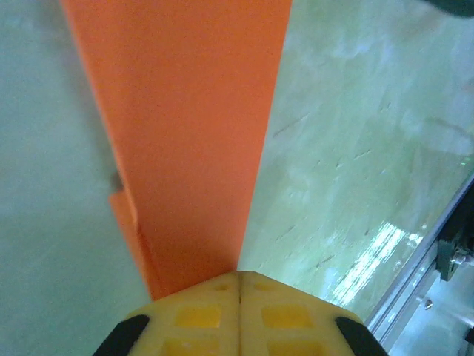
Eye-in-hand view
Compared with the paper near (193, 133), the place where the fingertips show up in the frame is lower.
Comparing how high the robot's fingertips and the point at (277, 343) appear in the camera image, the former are higher.
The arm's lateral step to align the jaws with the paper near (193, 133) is 11 mm to the left.
